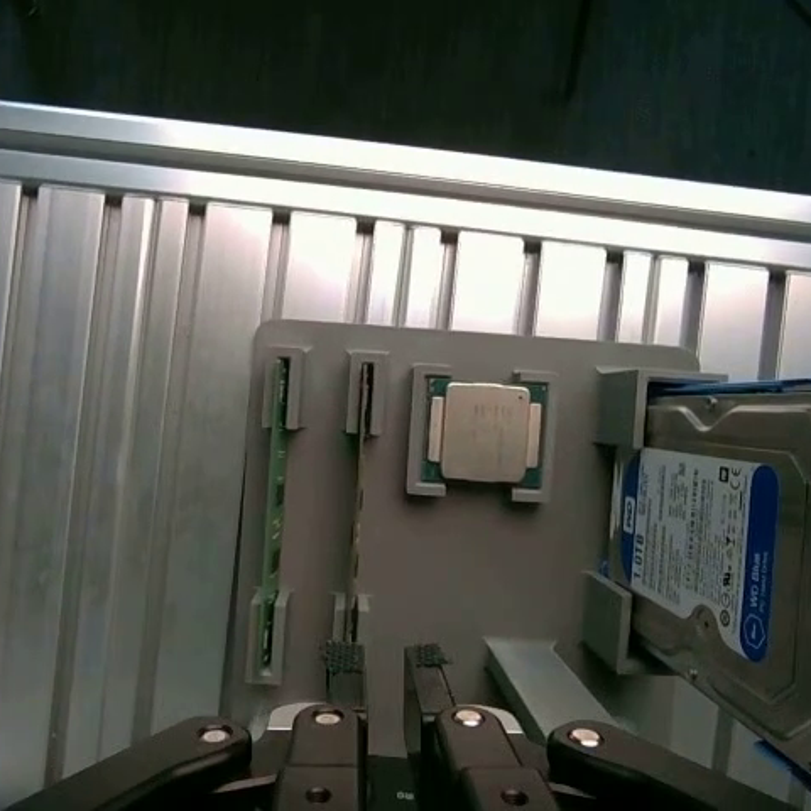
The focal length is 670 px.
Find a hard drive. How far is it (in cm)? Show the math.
Pixel: (742, 519)
Opposite edges: (749, 392), (749, 725)
Size in the image = 725 − 392 = 333 px
Physical size ≈ 10.1 cm
Depth = focal length × physical size / size in the image = 670 × 10.1 / 333 = 20.3 cm
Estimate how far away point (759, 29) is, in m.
1.19
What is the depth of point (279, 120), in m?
1.15
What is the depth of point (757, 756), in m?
0.32
